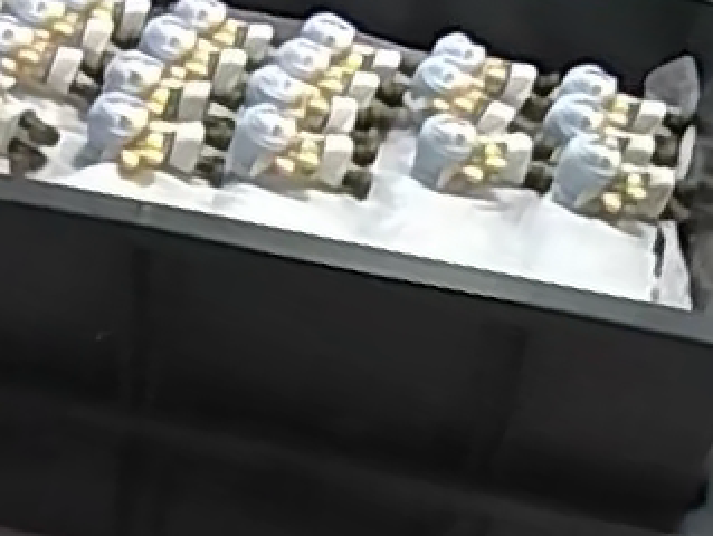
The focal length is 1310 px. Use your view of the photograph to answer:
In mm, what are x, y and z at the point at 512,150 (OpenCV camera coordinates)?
(69, -52, 604)

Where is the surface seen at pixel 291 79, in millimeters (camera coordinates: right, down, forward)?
(-31, -86, 618)

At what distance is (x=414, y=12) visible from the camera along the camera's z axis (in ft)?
2.350

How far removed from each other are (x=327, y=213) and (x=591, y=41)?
205mm

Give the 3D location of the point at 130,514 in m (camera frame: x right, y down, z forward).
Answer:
(-0.090, 0.098, 0.512)

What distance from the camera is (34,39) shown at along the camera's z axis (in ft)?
2.030

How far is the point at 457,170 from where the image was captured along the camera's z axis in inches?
23.46

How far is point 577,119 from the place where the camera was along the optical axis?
619 mm

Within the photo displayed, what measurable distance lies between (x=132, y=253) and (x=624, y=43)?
0.351m

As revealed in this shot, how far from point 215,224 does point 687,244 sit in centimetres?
24.4

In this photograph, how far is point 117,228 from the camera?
431 millimetres

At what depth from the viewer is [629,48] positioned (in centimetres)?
69.5

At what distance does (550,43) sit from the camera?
2.315ft

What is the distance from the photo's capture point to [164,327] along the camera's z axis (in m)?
0.455

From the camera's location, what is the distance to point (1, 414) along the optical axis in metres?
0.535
